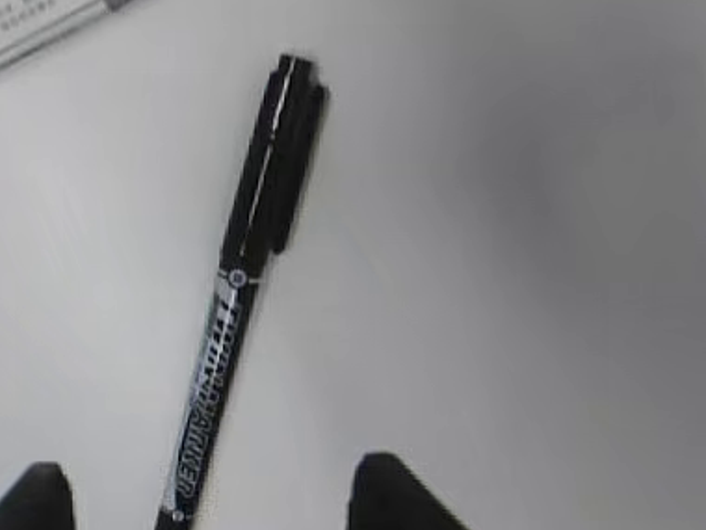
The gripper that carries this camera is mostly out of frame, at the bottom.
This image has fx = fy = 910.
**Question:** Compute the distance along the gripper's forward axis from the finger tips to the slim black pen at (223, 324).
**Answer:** 9 centimetres ahead.

